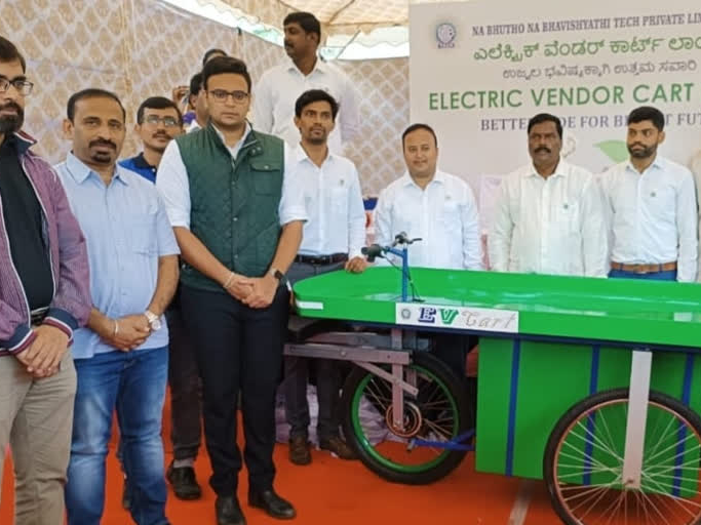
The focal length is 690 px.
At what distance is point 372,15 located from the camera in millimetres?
7642

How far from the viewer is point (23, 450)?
180cm

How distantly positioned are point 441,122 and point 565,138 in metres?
0.82

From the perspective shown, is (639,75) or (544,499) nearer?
(544,499)

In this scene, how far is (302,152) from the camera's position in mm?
3264

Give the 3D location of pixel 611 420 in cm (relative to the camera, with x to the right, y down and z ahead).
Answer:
(91, 55, 242)

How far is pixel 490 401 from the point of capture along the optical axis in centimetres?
256

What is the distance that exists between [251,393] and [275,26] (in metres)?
5.29

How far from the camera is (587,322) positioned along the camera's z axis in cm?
225

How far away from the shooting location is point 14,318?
1.66 m

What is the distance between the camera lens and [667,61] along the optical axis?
4243 millimetres

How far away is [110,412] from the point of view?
2.08m

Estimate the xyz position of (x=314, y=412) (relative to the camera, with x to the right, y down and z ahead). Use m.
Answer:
(-0.19, 0.78, 3.58)

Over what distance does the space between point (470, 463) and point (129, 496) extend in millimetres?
1448

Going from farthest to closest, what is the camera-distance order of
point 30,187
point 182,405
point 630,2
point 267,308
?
point 630,2 → point 182,405 → point 267,308 → point 30,187

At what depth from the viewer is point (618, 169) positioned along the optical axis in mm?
3446

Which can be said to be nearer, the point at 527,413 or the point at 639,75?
the point at 527,413

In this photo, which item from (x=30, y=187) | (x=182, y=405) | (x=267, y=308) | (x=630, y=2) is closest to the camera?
(x=30, y=187)

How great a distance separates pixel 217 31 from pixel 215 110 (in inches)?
148

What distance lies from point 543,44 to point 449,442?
2.88m

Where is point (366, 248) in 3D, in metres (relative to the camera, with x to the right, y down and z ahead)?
(0.07, -0.06, 2.85)

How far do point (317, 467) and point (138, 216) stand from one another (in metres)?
1.51

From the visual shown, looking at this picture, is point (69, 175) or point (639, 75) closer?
point (69, 175)
